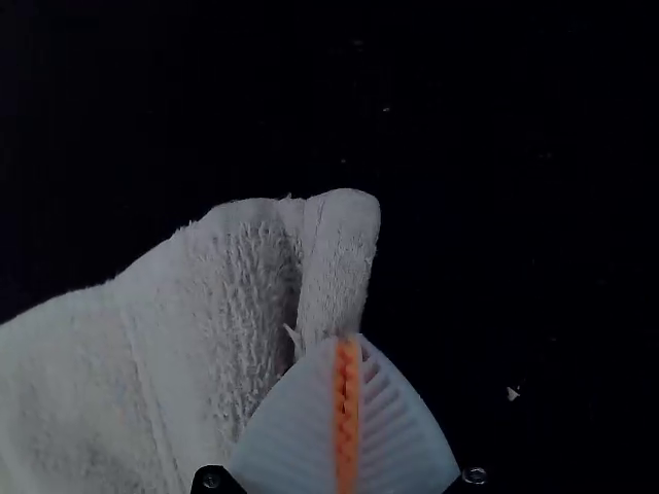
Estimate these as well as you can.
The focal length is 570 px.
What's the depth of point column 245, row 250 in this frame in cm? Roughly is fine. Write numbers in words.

Thirteen centimetres.

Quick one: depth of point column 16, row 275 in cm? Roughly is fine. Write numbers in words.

Eighteen centimetres.

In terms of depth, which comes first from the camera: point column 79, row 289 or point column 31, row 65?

Point column 79, row 289.

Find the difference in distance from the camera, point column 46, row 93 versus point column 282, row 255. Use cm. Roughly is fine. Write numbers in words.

Six centimetres.

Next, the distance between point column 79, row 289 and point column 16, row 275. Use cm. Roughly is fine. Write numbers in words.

Five centimetres.

